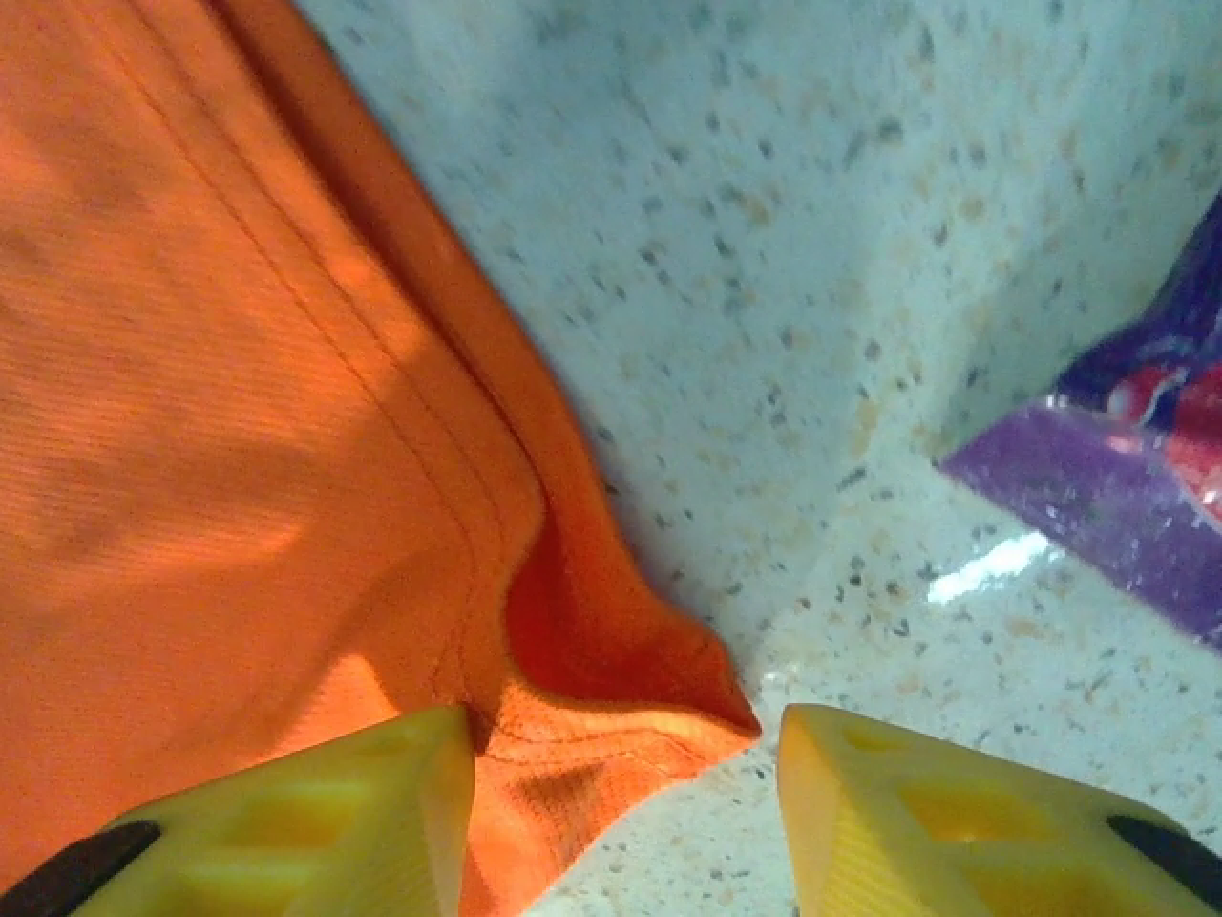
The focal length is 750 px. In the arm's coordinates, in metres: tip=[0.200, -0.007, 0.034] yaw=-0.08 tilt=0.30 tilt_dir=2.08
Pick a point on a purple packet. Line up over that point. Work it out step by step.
Purple packet: pixel (1129, 478)
Spot straight below the gripper: (640, 692)
Error right in the image ≈ 0.059 m
Error up in the image ≈ 0.033 m
Image right, in the arm's axes = (cos(yaw), sin(yaw)) = (cos(-0.08), sin(-0.08)) = (0.997, -0.080)
Image up, in the arm's axes = (-sin(yaw), cos(yaw)) = (0.080, 0.997)
Move = error right × image right + error up × image up = 0.059 × (0.997, -0.080) + 0.033 × (0.080, 0.997) = (0.061, 0.028) m
Goal = tip + move = (0.200, -0.007) + (0.061, 0.028) = (0.261, 0.021) m
Distance to move = √(0.061² + 0.028²) = 0.067 m
Lined up to begin with (within 0.02 m)? 0.067 ≥ 0.02, so no
